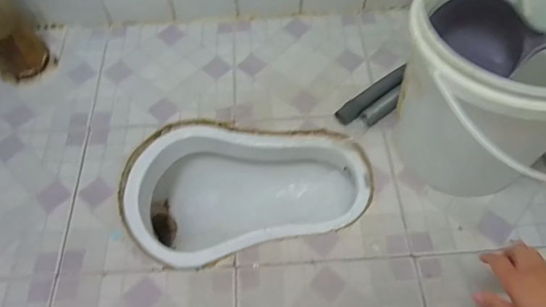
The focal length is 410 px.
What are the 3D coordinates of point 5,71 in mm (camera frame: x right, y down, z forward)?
(-576, -177, 880)

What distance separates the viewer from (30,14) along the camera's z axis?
92.5cm

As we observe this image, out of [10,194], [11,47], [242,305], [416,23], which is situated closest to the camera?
[416,23]

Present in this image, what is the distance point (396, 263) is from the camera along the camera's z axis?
2.234 ft

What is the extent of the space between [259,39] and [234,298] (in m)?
0.573

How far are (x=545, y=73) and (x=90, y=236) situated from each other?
2.706ft

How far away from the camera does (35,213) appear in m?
0.727

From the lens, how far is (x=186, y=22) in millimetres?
987

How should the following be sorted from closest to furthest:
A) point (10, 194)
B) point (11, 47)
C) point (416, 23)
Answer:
1. point (416, 23)
2. point (10, 194)
3. point (11, 47)

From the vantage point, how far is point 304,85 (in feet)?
2.908

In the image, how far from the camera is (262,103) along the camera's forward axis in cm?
85.5

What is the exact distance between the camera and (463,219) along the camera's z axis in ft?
2.329

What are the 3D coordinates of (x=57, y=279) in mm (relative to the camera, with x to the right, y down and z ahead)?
(-356, 207, 676)

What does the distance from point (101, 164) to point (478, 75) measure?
0.656 metres

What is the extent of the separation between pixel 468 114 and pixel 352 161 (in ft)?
1.008

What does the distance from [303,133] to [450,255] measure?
34.5cm

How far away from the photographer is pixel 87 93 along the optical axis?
0.865 metres

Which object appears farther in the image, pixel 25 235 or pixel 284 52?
pixel 284 52

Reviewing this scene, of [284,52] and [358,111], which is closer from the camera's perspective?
[358,111]

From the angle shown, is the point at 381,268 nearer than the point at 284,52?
Yes

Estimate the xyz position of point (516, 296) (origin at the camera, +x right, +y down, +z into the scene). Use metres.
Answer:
(0.272, 0.160, 0.457)

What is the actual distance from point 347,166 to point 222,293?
1.130ft

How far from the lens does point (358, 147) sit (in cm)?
79.8
